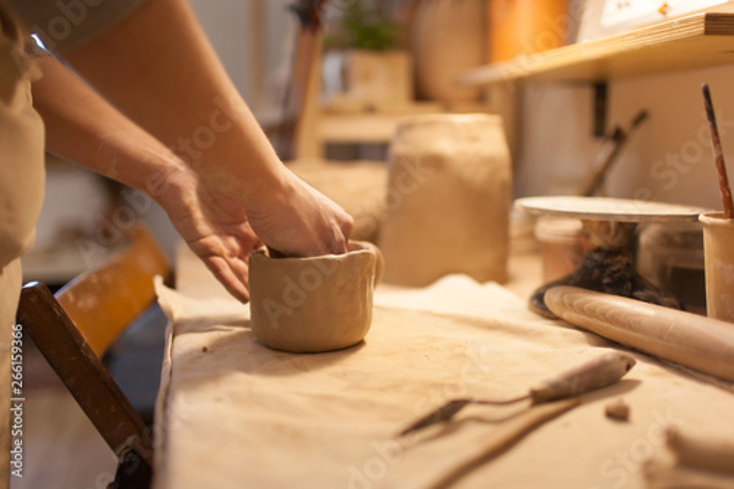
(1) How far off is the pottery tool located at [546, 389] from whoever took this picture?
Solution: Maybe 635 mm.
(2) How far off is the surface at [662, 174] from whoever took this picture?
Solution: Maybe 1026 mm.
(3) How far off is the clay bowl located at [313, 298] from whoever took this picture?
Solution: Maybe 726 mm.
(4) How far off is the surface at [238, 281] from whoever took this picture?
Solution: Maybe 842 mm.
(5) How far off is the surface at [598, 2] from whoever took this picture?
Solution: Maybe 942 mm.
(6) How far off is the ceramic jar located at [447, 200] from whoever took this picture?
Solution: Maybe 1021 mm.
